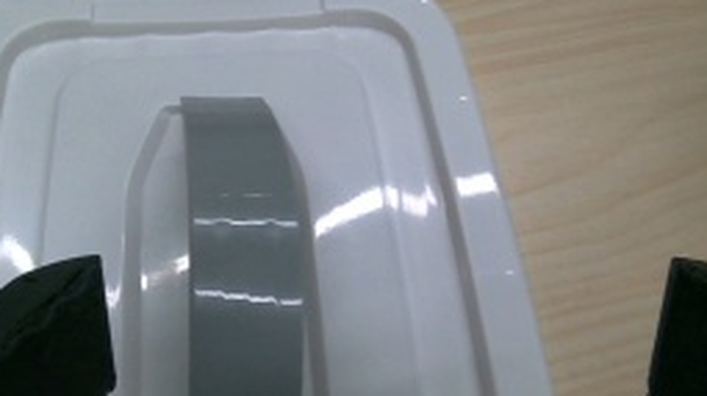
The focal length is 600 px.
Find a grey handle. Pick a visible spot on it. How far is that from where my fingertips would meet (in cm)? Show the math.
Where the fingertips would meet: at (378, 292), depth ≈ 11.4 cm
Grey handle: at (245, 322), depth ≈ 12.7 cm
Ahead = object depth − fingertip depth = 12.7 − 11.4 = 1.3 cm
Right of the fingertips ≈ -2.7 cm
Down from the fingertips ≈ 0.7 cm
Distance = √(ahead² + right² + down²) = √(1.3² + (-2.7)² + 0.7²) = 3.1 cm
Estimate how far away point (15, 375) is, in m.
0.070
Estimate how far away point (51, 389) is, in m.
0.077
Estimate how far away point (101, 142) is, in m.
0.189
